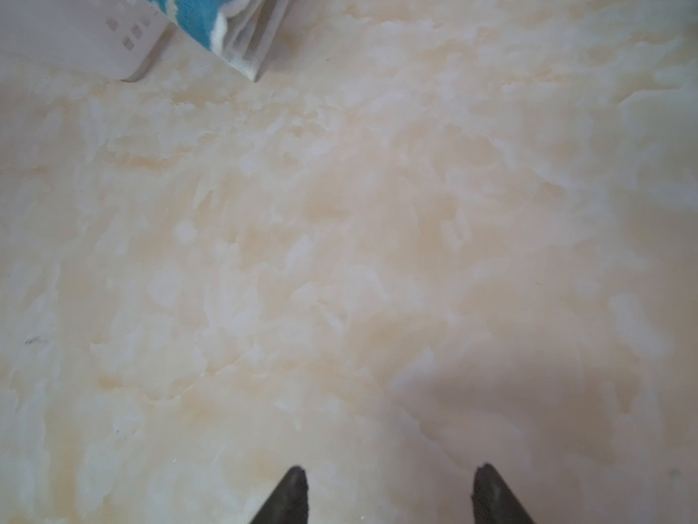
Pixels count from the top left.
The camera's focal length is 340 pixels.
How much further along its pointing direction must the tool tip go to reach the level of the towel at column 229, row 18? 16.7 cm
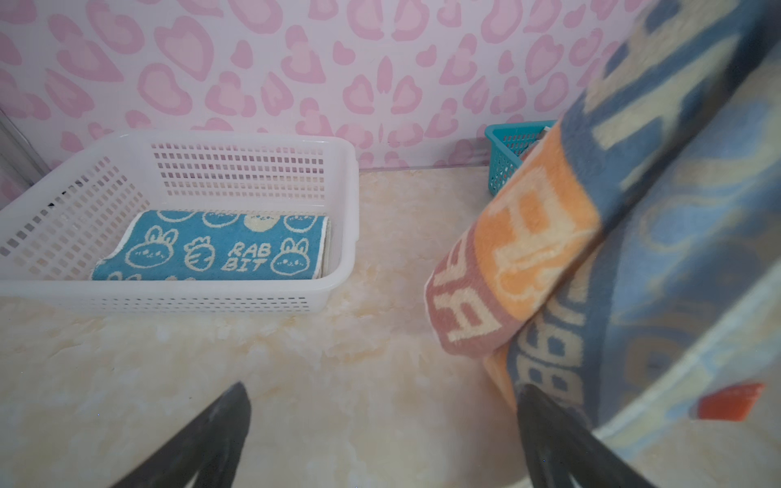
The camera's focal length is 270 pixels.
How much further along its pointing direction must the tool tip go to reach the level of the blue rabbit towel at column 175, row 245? 26.7 cm
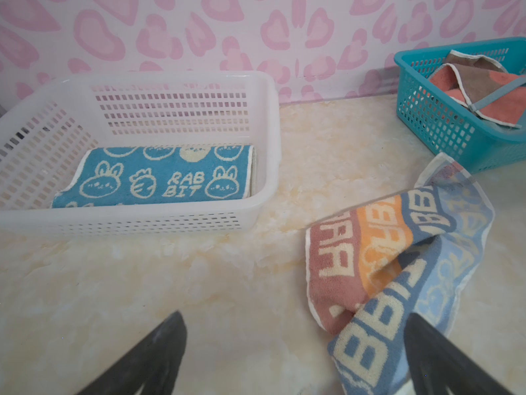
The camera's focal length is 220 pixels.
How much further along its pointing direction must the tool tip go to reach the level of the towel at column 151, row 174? 26.3 cm
